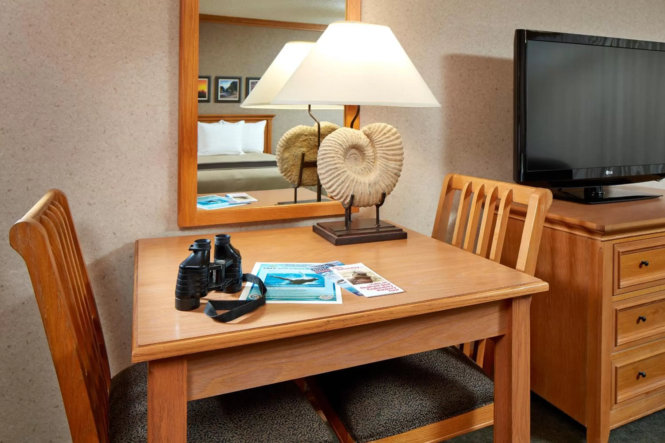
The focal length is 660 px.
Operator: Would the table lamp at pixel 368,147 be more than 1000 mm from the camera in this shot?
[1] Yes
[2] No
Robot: 1
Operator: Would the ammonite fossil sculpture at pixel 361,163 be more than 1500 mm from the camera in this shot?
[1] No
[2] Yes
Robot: 2
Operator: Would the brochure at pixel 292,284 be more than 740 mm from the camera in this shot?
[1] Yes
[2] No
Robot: 1
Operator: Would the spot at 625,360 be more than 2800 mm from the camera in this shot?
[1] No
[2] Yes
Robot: 1
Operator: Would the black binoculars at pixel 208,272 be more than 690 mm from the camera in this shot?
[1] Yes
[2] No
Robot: 1
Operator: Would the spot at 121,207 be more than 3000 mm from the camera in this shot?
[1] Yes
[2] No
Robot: 2
